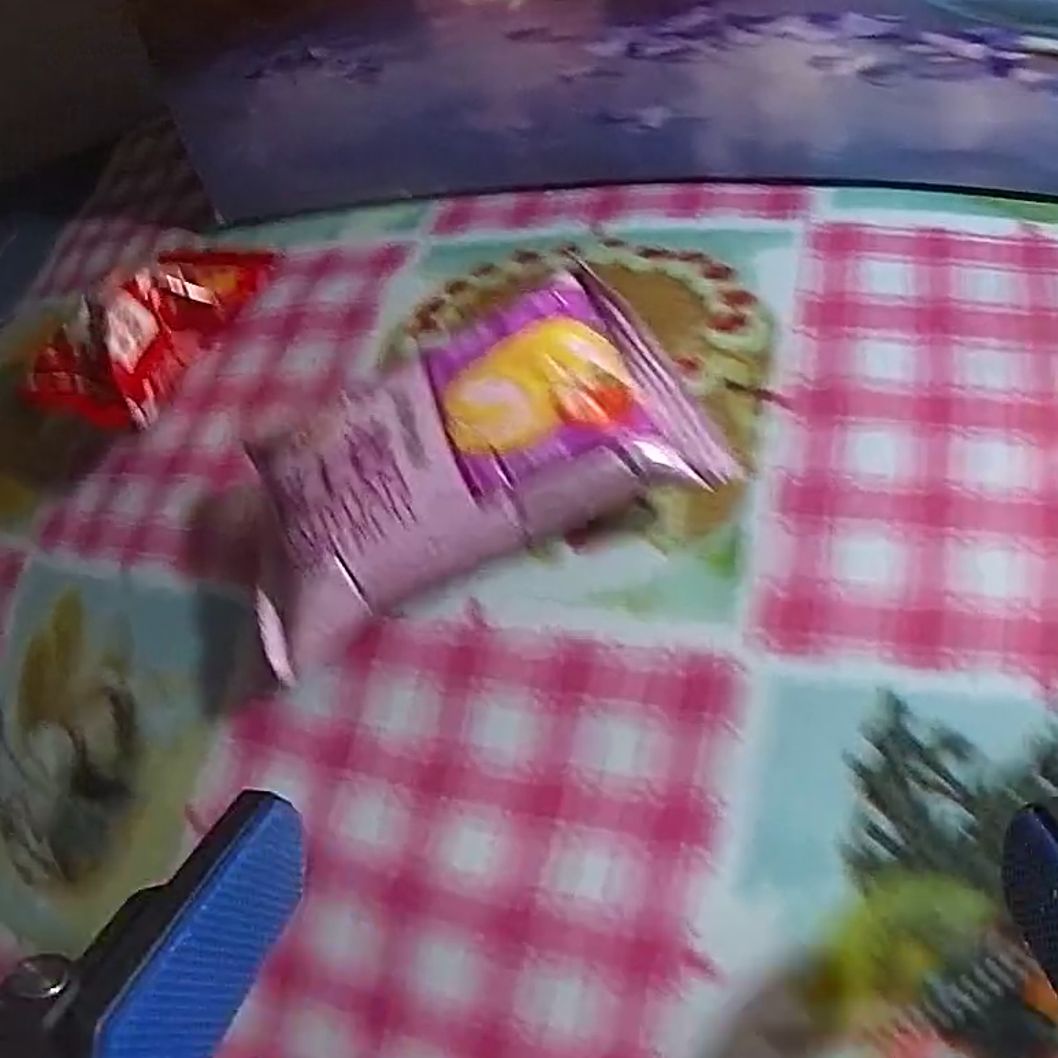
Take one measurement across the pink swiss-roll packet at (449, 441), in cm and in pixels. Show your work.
Physical size ≈ 4.7 cm
Endpoints: (412, 357), (500, 555)
Size in the image = √((500 - 412)² + (555 - 357)²) = 217 px
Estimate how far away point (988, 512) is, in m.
0.169
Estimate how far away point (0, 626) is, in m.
0.230
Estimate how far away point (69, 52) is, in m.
0.336
